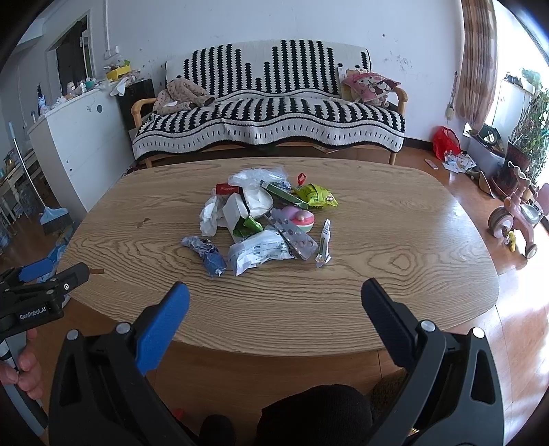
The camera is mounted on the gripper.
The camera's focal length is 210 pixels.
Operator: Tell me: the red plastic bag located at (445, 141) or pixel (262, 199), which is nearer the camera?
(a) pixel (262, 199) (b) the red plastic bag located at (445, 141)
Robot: a
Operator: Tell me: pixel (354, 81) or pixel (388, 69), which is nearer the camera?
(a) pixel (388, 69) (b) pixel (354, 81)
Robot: b
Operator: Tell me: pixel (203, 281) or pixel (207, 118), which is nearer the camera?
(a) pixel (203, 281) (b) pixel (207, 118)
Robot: a
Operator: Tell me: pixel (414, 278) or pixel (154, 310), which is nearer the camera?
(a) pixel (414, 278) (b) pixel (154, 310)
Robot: b
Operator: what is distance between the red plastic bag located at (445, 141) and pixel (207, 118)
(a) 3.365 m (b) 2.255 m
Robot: b
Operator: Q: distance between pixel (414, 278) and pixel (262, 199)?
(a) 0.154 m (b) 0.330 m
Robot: b
